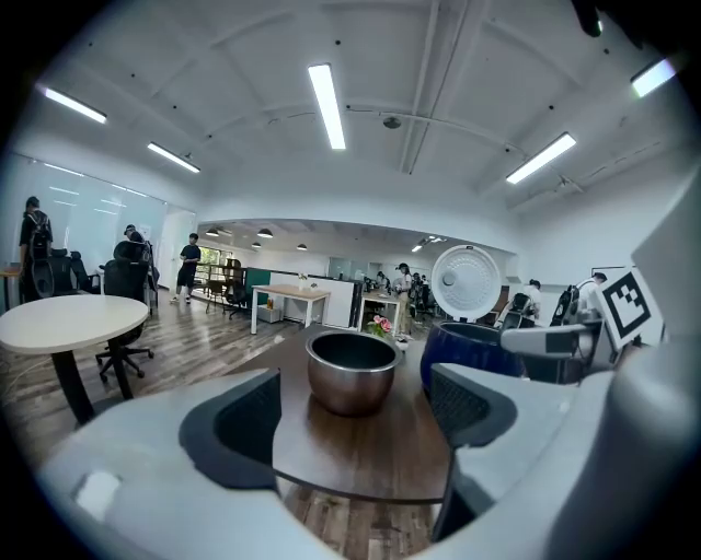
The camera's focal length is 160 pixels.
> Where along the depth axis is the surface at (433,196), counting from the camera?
2.93 meters
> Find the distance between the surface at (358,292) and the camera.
3.19 meters
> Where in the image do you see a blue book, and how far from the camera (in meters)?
Not found
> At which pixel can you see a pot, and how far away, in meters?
(352,371), 0.28 meters
